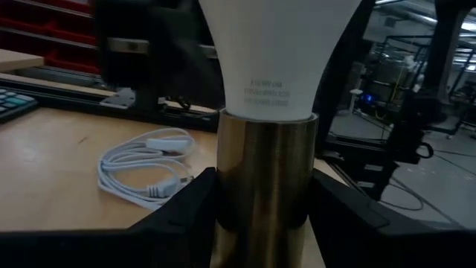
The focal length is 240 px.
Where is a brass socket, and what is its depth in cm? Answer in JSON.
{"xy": [265, 156], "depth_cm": 7.7}
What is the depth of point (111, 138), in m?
0.373
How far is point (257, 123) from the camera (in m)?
0.075
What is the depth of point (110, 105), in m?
0.454
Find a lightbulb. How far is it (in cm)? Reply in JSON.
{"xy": [277, 36], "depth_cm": 6.8}
